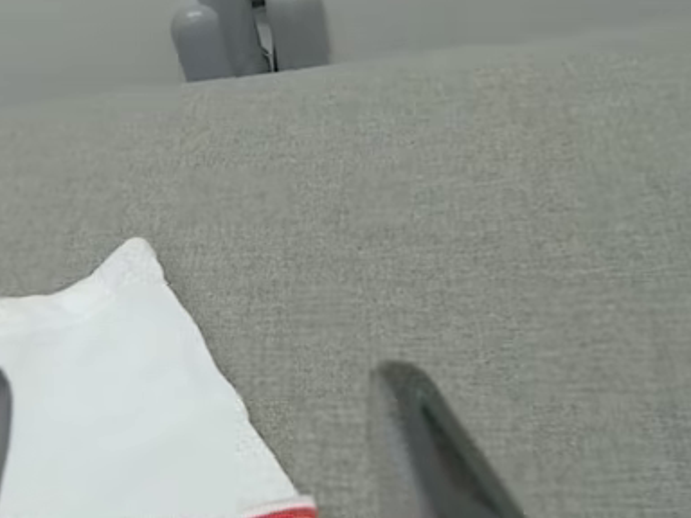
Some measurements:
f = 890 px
Prompt: From where this photo was taken, how far away is the surface at (202, 459), in m? Number only.
Response: 0.239

Prompt: I'd like the distance from the camera to the surface at (206, 351). In m, please. Number only.
Response: 0.265

Prompt: Report the depth value at the surface at (308, 96). In m, please. Number only.
Response: 0.364

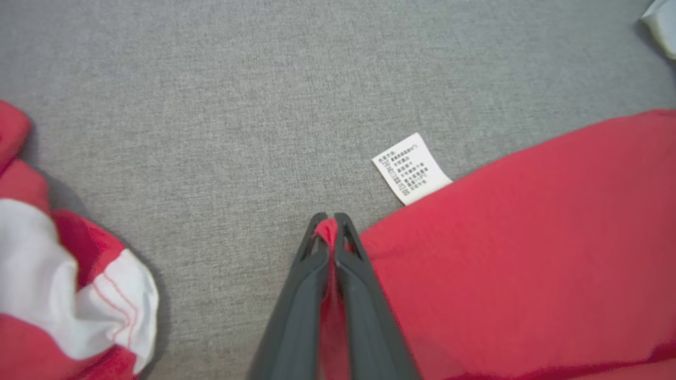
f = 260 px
Prompt: From where this photo was taken, how far away is the surface at (571, 221), in m? Number only.
Response: 0.111

Prompt: I'd like the distance from the camera to the surface at (496, 171). In m, please. Number only.
Response: 0.116

Prompt: Report the depth value at the surface at (274, 125). In m, please. Number only.
Response: 0.121

